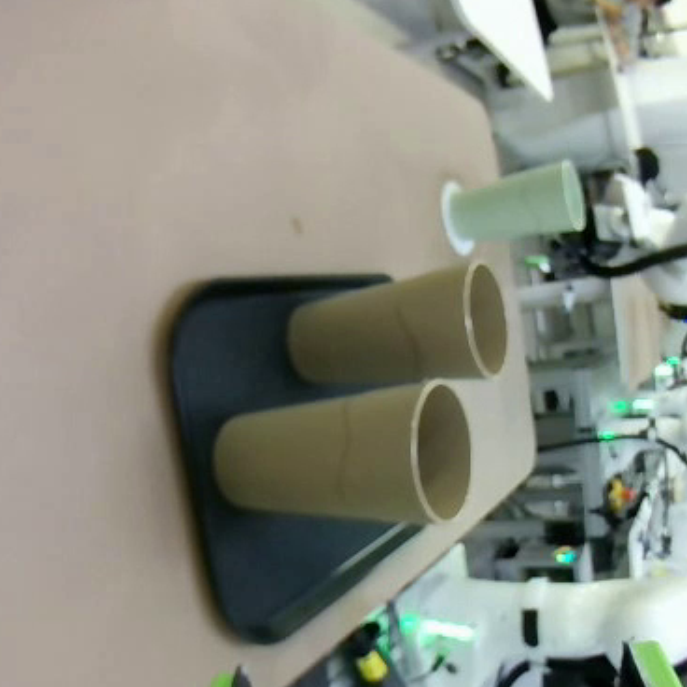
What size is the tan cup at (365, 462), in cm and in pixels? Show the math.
True size ≈ 16.8 cm
Endpoints: (219, 485), (469, 446)
Size in the image = √((469 − 219)² + (485 − 446)²) = 253 px
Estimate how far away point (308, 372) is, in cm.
53.2
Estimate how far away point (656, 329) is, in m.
2.77
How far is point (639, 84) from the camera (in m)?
3.25
